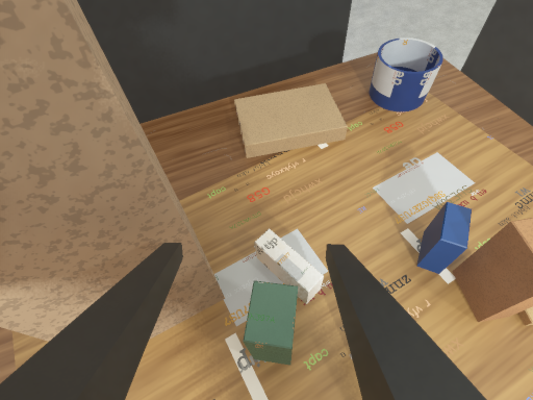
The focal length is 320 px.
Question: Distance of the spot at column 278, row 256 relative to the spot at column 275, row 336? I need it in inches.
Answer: Roughly 3.2 inches.

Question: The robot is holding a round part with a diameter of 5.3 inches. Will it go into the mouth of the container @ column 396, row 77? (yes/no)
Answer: No.

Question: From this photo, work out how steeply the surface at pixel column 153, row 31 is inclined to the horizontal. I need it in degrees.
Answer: Roughly 90°.

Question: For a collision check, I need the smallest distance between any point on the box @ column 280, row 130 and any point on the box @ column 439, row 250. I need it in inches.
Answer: Roughly 5.3 inches.

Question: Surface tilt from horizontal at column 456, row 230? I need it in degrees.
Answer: Roughly 0°.

